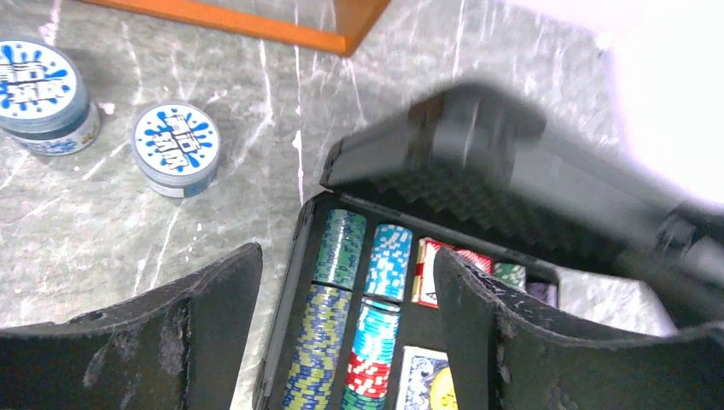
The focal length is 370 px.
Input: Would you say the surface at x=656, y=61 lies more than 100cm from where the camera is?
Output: Nope.
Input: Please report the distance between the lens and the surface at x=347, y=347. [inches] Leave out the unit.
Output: 13.0
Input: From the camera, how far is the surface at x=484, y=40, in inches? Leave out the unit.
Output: 22.4
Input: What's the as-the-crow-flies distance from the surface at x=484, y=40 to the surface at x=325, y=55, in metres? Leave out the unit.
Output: 0.276
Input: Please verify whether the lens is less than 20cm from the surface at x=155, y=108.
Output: Nope.
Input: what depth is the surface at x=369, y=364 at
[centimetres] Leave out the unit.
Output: 32.0
